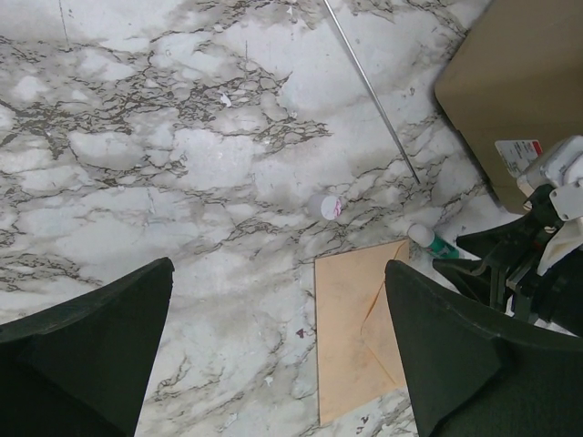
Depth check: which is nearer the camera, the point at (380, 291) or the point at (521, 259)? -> point at (521, 259)
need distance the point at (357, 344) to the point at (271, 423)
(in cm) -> 10.4
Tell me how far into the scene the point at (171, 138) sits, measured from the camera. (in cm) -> 23.4
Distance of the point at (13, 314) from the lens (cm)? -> 20.3
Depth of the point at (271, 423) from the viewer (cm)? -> 30.5
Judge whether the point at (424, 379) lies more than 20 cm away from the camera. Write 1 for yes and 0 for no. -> 0
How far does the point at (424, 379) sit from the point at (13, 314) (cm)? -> 22.3
